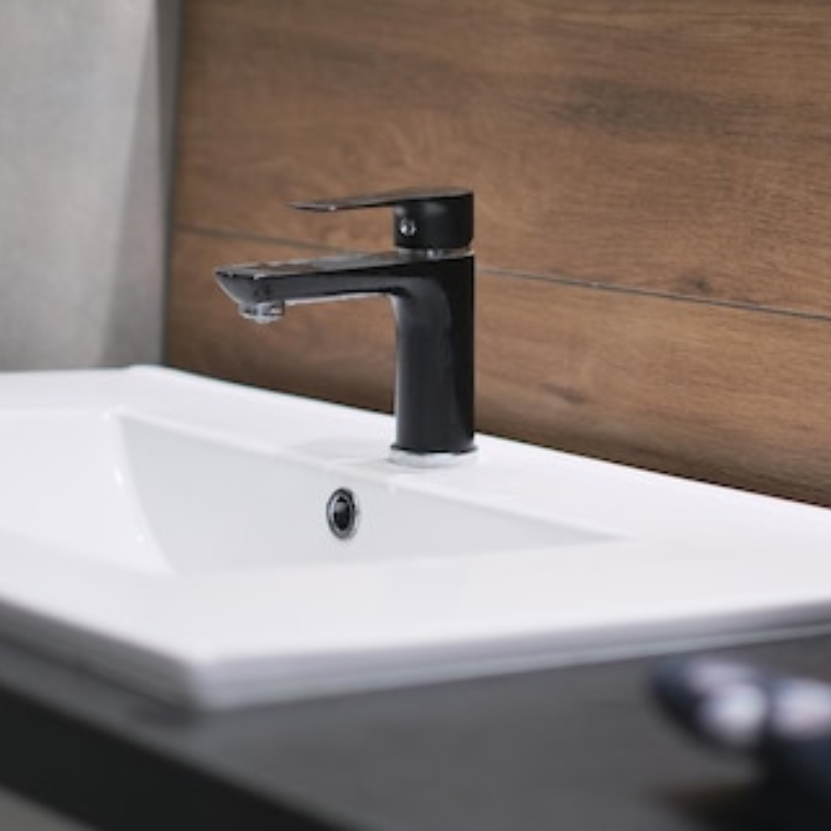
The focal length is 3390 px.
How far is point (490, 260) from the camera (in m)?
2.54
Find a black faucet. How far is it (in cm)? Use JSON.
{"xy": [415, 309], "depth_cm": 230.5}
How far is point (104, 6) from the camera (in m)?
2.80
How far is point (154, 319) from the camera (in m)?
2.90
